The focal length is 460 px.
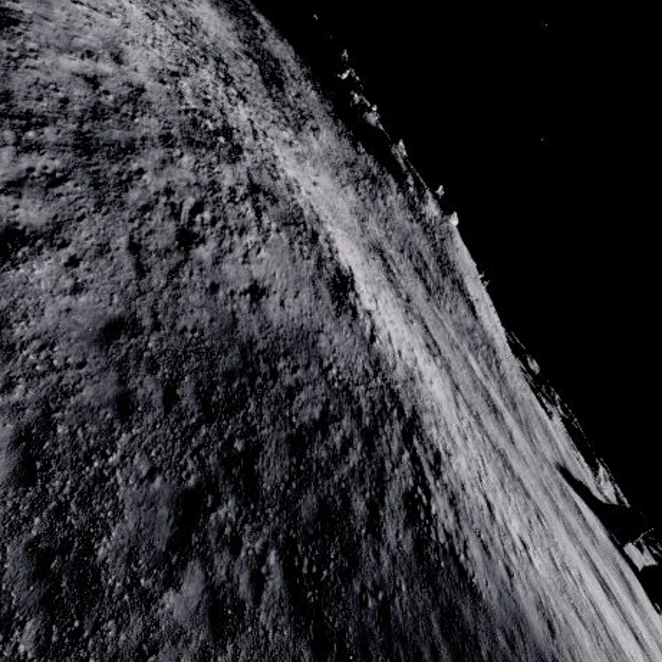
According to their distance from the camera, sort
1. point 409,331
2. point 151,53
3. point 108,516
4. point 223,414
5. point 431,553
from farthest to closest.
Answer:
point 409,331 → point 151,53 → point 431,553 → point 223,414 → point 108,516

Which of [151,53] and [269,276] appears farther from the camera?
[151,53]

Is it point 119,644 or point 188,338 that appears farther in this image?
point 188,338

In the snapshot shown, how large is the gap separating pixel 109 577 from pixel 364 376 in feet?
42.4

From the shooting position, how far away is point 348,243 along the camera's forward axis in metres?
35.2

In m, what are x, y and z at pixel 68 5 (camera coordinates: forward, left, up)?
(15.52, 9.60, 11.92)

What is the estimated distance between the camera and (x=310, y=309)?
18.5 meters

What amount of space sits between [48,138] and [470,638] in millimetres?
17853

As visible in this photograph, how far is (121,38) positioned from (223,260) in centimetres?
1151

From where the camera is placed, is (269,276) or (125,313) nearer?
(125,313)

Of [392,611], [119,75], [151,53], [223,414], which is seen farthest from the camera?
[151,53]

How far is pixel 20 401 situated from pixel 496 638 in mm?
14978

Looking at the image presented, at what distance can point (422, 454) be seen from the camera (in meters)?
19.2

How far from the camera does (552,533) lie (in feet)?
111

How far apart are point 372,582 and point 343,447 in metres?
3.75

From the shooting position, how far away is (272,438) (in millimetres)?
11982

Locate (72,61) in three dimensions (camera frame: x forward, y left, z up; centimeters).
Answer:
(1387, 838, 875)

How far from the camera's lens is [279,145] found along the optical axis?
3528cm

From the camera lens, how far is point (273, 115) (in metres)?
41.6

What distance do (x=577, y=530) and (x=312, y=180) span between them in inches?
1766

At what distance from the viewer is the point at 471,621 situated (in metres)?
14.4

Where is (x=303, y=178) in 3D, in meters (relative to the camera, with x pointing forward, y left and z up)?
(35.86, 2.24, 12.16)

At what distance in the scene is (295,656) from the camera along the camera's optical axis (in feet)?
29.6
